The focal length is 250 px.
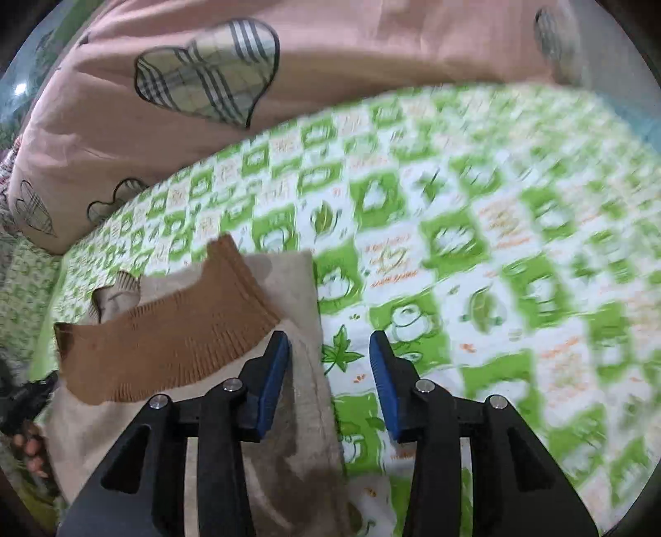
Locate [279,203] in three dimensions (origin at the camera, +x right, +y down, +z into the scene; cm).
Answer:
(-4.7, -6.6, 23.3)

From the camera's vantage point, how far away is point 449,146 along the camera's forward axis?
0.693ft

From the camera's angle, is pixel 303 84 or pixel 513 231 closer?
pixel 513 231

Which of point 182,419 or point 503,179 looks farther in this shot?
point 503,179

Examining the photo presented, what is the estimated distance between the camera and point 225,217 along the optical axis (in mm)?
246

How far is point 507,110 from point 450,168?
183mm

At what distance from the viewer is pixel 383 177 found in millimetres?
210

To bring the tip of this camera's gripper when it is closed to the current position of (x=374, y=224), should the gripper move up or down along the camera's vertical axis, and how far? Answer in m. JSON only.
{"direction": "up", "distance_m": 0.073}

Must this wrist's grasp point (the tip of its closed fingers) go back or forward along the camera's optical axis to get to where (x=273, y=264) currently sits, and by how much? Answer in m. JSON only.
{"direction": "forward", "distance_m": 0.051}

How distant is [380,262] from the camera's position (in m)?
0.173

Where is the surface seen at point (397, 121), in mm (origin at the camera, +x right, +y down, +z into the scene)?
(79, -172, 244)

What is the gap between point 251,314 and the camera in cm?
15.7

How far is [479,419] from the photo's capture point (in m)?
0.062

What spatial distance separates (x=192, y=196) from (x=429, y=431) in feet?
1.145

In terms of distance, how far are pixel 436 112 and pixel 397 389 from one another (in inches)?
11.97

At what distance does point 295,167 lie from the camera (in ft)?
0.835

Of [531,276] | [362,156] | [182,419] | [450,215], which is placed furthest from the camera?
[362,156]

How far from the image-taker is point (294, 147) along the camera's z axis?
272mm

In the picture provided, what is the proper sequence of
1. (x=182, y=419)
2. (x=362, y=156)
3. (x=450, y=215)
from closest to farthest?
1. (x=182, y=419)
2. (x=450, y=215)
3. (x=362, y=156)

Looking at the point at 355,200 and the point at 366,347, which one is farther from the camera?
the point at 355,200

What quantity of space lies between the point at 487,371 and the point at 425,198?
0.448 ft

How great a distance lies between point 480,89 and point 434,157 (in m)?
0.218

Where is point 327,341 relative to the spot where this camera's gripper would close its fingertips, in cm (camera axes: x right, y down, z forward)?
(-0.2, 0.6, 2.3)

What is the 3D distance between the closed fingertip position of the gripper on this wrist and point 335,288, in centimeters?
4.9

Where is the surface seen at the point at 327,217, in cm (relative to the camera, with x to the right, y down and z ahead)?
(-0.1, -4.5, 20.6)

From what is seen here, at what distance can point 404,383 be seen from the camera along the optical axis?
0.081 m

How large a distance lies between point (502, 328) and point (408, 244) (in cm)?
8.8
